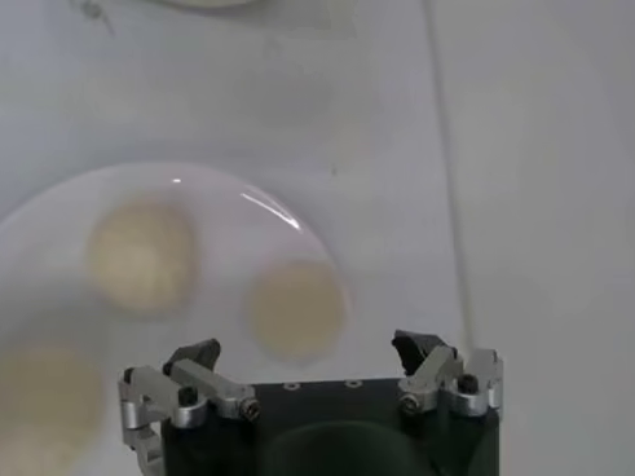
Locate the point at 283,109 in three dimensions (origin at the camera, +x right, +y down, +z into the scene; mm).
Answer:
(-35, -128, 427)

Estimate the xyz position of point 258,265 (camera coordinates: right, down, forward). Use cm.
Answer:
(-5.3, 2.4, 37.1)

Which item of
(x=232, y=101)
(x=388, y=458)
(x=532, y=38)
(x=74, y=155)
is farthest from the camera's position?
(x=532, y=38)

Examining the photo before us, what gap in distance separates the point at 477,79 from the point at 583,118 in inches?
8.80

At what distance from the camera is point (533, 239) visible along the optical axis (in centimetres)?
57.3

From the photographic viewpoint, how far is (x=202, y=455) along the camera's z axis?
12.8 centimetres

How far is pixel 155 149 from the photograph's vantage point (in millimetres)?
356

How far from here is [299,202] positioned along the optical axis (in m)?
0.415

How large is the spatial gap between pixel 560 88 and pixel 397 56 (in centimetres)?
30.6

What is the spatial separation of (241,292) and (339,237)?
121 millimetres

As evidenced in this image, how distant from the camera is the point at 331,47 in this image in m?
0.471

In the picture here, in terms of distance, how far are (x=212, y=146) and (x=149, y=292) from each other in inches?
5.60

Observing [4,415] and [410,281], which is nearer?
[4,415]

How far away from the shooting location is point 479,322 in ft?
1.635

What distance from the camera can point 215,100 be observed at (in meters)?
0.392

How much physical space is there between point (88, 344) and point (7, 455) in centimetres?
8.6

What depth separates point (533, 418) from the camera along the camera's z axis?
1.695ft

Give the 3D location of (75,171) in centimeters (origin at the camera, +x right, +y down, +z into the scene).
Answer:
(-19.1, -5.3, 32.2)

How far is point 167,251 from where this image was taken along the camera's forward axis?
33.8 centimetres

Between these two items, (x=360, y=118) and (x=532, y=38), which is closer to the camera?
(x=360, y=118)

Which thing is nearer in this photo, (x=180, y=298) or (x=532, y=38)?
(x=180, y=298)

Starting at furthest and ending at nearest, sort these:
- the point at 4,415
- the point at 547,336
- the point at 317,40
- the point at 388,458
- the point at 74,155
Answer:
the point at 547,336, the point at 317,40, the point at 74,155, the point at 4,415, the point at 388,458

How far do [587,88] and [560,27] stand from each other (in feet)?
0.339
